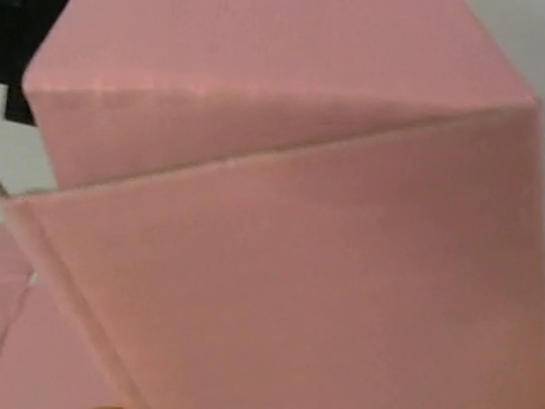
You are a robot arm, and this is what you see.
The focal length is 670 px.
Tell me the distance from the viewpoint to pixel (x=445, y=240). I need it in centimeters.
6.5 centimeters.
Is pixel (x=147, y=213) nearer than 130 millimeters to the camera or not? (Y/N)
Y.
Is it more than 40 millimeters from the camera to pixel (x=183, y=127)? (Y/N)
Y.
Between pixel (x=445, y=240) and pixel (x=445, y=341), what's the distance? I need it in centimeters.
1.3 centimeters.
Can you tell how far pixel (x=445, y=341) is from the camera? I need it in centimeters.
7.1 centimeters.
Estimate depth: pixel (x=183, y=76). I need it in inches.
2.4 inches.
